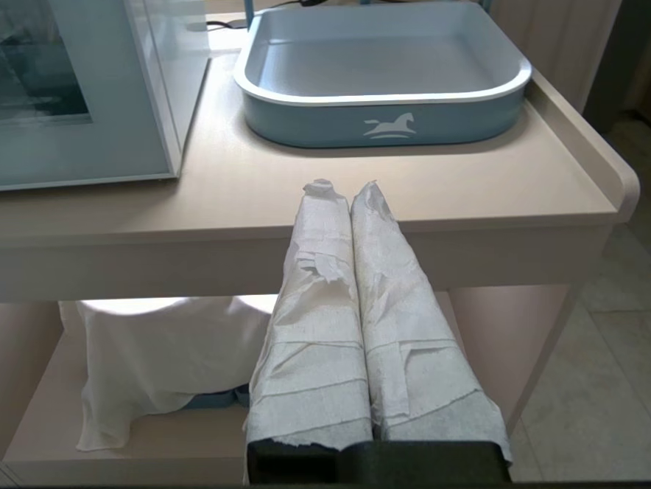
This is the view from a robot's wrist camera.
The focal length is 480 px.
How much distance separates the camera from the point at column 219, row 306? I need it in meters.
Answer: Close to 0.706 meters.
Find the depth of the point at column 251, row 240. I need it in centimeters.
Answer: Close to 44.7 centimeters.
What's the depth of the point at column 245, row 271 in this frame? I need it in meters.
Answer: I'd estimate 0.476 meters.
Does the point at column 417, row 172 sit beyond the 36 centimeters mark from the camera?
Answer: Yes
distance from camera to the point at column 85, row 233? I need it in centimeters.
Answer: Around 43.6 centimeters.
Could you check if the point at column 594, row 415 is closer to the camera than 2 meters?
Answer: Yes
